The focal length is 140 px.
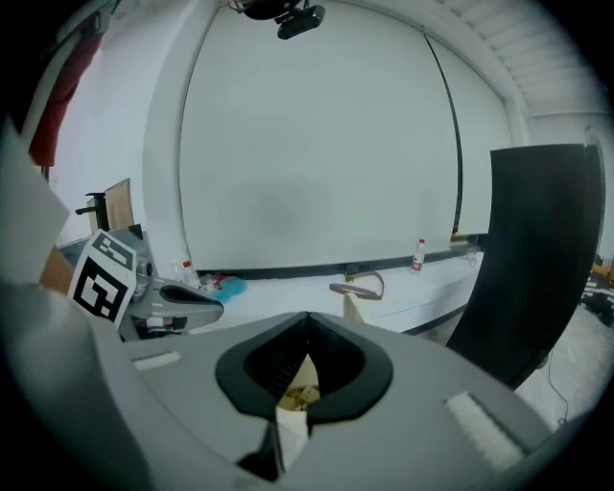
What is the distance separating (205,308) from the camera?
161mm

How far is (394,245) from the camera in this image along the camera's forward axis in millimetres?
734

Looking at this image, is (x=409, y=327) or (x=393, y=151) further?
(x=409, y=327)

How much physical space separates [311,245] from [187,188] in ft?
2.219

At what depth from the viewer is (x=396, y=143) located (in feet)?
1.913

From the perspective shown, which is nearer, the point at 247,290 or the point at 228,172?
the point at 228,172

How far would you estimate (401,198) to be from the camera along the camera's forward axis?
66.4 cm

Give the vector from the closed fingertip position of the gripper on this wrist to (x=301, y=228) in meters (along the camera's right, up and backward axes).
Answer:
(-0.023, 0.119, -0.556)

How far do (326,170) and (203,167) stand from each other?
1.883ft

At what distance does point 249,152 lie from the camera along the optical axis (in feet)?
1.815

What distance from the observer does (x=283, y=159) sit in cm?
57.5

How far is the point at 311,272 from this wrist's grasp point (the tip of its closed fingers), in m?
0.711

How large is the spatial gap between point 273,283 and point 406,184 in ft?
2.866

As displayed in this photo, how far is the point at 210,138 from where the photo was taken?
0.511 metres

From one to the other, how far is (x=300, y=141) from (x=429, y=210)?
79.9 centimetres

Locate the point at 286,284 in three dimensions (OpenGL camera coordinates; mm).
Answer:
(-114, -215, -733)

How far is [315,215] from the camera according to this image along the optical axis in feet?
2.141

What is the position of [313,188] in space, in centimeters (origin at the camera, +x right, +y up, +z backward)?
(2.2, 24.3, -62.0)

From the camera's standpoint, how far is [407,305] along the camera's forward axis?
61.0 centimetres

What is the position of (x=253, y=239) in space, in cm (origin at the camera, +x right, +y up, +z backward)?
(-25.5, 1.8, -65.3)

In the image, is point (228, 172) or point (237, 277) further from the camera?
point (237, 277)

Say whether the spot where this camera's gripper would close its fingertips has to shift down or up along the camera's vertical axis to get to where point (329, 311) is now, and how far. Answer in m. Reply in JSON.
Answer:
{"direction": "down", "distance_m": 0.226}

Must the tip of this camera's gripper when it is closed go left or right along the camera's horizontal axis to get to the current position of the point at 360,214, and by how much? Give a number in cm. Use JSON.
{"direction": "right", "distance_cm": 25.8}

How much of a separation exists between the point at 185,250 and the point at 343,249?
837 millimetres

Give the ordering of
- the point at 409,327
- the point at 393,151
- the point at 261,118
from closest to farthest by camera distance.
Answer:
the point at 261,118 → the point at 393,151 → the point at 409,327

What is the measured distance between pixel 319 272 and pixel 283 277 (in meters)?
0.207

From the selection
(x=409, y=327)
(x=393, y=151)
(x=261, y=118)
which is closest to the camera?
(x=261, y=118)
